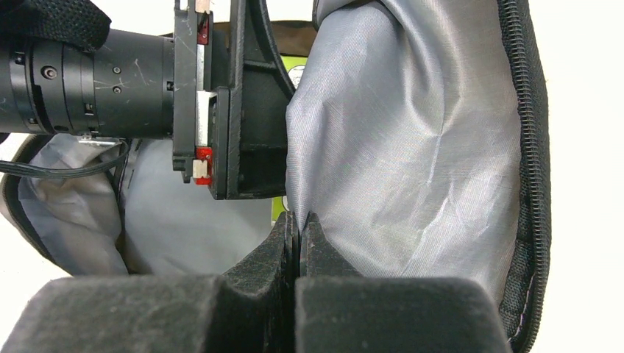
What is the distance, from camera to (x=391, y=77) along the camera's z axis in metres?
0.180

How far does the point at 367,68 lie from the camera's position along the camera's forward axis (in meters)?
0.168

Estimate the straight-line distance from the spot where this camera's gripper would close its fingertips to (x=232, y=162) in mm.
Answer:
41

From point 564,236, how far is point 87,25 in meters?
0.377

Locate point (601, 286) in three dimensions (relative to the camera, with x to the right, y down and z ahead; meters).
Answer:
(0.249, 0.094, 0.273)

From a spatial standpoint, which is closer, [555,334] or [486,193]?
[486,193]

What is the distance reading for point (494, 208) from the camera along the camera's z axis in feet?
0.639

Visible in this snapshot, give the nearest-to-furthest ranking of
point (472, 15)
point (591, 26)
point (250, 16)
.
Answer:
point (250, 16)
point (472, 15)
point (591, 26)

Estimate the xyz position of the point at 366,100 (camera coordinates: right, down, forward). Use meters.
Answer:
(0.028, -0.041, 0.170)

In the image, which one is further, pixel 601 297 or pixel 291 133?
pixel 601 297

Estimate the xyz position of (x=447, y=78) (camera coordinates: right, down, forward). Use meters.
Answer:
(0.079, -0.059, 0.187)

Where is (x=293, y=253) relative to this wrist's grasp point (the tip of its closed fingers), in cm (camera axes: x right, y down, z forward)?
(-0.1, 0.3, -5.5)

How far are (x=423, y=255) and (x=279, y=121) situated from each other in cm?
11.2

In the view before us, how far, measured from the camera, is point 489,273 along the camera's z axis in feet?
0.652

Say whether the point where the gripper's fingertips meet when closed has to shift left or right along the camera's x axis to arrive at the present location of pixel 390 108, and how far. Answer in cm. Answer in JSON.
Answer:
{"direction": "right", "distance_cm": 4.9}

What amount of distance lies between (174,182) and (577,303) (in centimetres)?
37.9

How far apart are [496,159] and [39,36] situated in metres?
0.241

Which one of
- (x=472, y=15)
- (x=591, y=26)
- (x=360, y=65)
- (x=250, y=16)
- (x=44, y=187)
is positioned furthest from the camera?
(x=591, y=26)

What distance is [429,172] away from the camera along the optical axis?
0.620ft

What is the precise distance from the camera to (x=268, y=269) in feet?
0.267

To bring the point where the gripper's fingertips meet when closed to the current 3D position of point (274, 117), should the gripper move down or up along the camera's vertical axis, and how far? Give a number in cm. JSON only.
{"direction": "up", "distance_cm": 4.9}

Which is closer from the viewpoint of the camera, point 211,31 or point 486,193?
point 211,31

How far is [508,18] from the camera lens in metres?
0.188

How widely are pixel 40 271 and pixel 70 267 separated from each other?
105 mm

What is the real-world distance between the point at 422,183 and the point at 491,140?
0.054m

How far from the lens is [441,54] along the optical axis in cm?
18.3

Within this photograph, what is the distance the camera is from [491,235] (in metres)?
0.196
